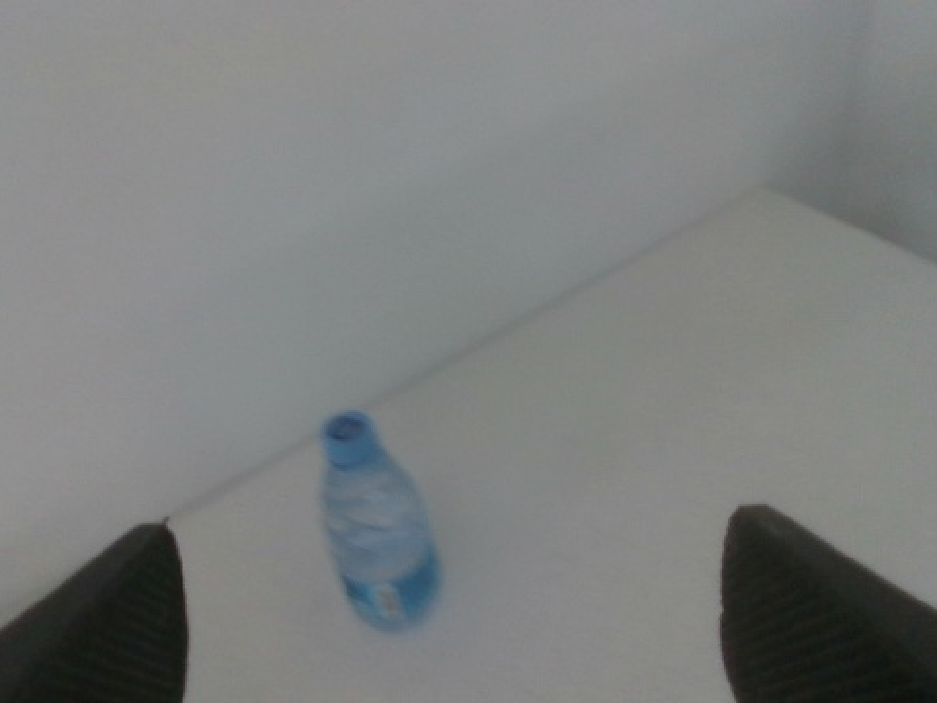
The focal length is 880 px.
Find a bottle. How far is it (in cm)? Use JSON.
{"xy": [377, 528], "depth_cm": 52.3}
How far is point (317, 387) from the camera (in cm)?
70.9
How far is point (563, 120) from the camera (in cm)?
70.7
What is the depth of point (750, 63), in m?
0.803
